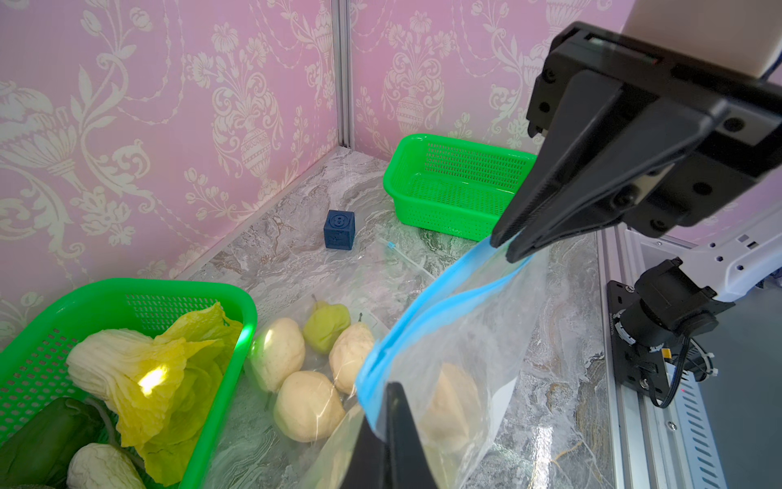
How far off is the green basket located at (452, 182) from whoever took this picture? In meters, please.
0.734 m

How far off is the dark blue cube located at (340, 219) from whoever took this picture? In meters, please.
0.551 m

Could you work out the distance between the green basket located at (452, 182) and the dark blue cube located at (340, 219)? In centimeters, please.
34.1 cm

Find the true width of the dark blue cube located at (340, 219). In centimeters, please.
6.1 cm

